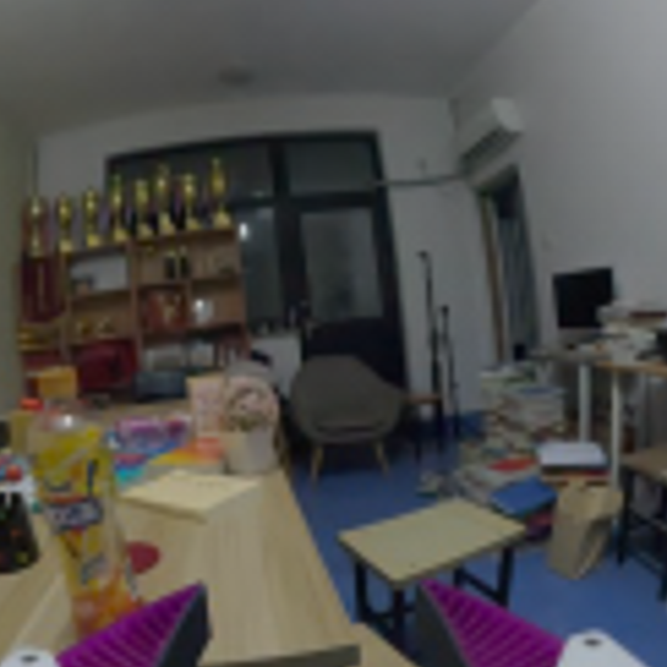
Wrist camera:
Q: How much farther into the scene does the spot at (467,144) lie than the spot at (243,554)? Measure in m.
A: roughly 3.37 m
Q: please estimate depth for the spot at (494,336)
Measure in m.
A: roughly 4.38 m
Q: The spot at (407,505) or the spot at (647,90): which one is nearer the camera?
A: the spot at (647,90)
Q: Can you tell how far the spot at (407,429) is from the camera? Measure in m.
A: roughly 4.01 m
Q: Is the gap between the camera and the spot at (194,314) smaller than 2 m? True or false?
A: false
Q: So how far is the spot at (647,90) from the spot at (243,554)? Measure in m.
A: roughly 2.59 m
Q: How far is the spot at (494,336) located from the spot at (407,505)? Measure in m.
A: roughly 2.35 m
